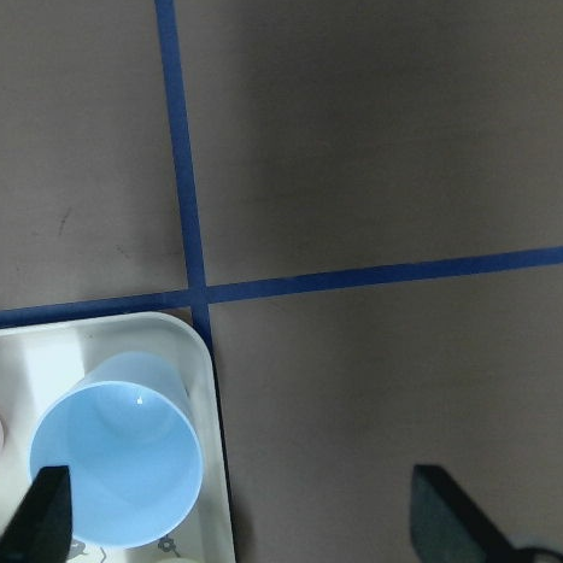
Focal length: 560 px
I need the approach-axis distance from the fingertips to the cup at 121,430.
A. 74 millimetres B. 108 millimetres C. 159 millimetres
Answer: C.
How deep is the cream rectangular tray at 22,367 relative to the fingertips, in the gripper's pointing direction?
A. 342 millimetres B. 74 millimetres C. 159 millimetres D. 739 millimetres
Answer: C.
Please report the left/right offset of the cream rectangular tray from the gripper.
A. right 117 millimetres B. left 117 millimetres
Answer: B.
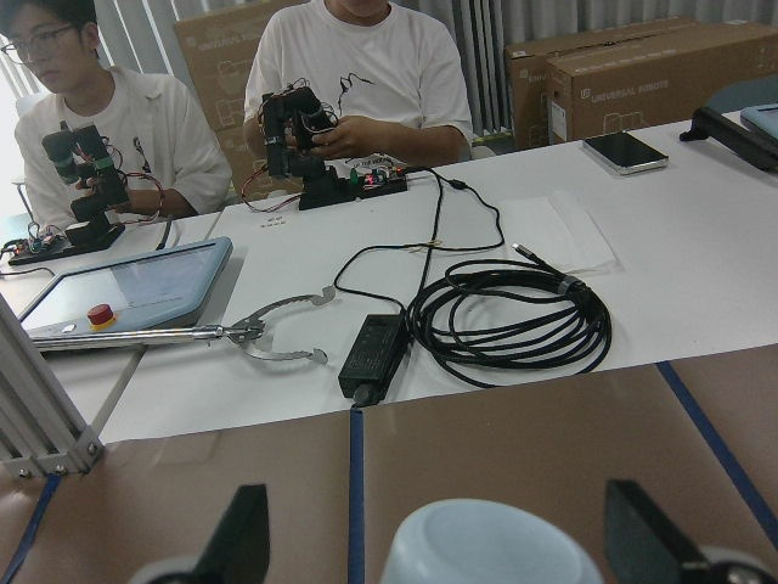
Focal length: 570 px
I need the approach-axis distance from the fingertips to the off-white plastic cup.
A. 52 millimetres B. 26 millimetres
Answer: A.
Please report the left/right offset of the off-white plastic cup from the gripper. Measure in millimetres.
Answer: Right 12 millimetres
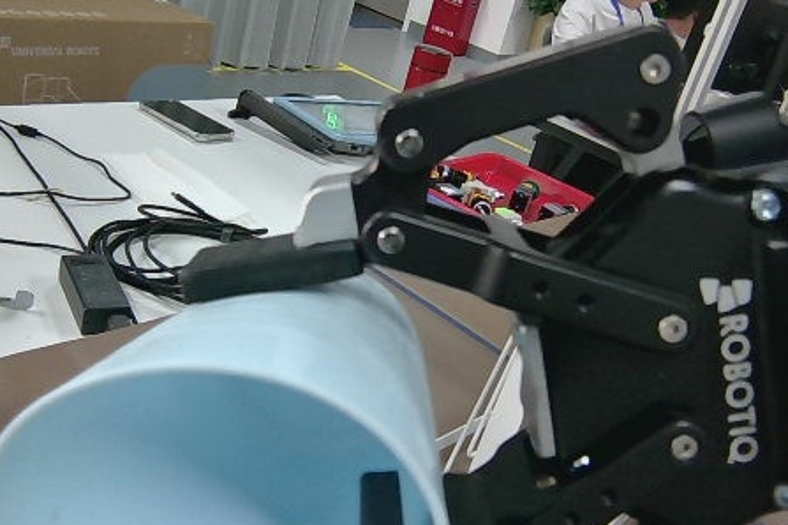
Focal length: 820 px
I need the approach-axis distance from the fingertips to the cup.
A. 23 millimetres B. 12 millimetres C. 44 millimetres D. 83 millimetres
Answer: A.
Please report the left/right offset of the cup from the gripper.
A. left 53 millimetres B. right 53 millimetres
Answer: A.
